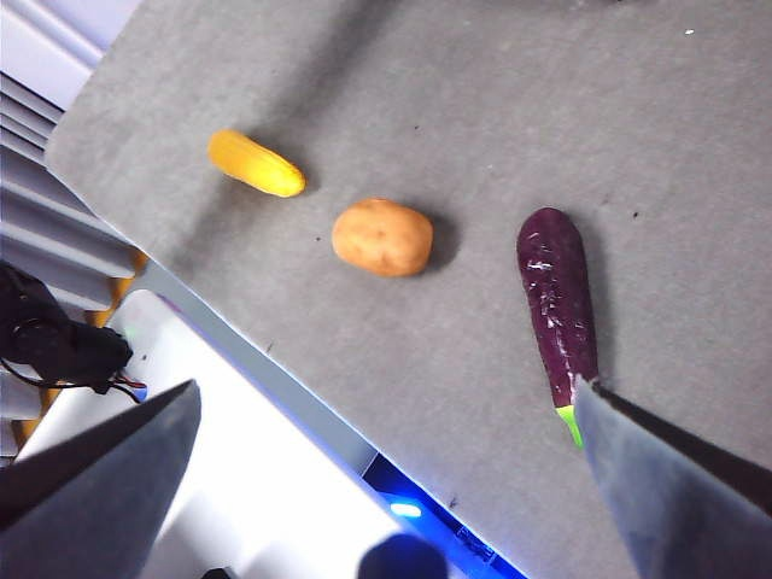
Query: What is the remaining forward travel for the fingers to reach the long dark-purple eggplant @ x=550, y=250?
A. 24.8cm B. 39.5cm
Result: A
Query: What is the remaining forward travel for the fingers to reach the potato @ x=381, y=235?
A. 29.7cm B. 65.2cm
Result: A
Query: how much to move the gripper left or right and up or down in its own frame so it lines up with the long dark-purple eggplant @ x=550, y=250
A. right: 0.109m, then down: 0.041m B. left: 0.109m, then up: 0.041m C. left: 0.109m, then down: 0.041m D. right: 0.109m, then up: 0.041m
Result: A
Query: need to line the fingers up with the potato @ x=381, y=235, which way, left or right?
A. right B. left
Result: B
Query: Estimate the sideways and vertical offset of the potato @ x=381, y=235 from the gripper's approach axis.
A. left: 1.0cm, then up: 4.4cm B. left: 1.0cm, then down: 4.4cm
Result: B
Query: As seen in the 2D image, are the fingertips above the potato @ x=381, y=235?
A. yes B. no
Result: B
